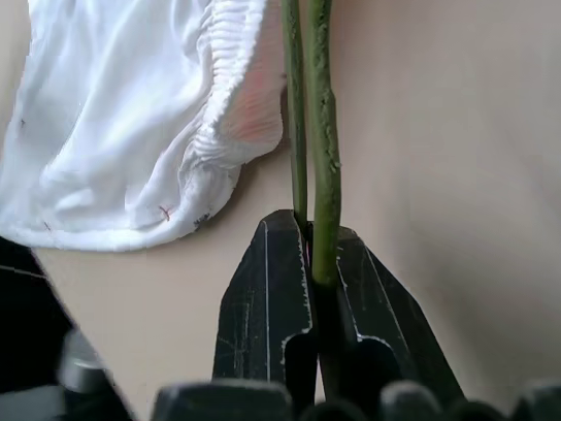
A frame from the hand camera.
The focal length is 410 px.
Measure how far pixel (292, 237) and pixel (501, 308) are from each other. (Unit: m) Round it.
0.07
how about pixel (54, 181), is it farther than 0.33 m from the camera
nope
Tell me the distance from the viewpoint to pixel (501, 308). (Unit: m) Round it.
0.11
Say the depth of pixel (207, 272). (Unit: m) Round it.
0.18
